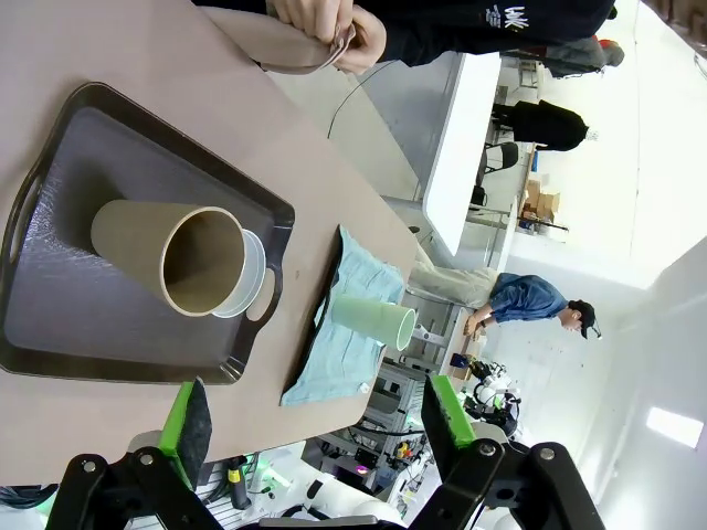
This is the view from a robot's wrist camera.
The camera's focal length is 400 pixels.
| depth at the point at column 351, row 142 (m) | 2.40 |
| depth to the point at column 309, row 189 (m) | 0.68 |
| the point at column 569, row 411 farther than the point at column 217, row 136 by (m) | 3.79 |
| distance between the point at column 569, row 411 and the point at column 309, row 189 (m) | 4.94 |
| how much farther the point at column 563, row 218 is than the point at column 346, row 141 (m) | 2.05 |
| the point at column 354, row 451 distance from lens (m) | 2.45 |
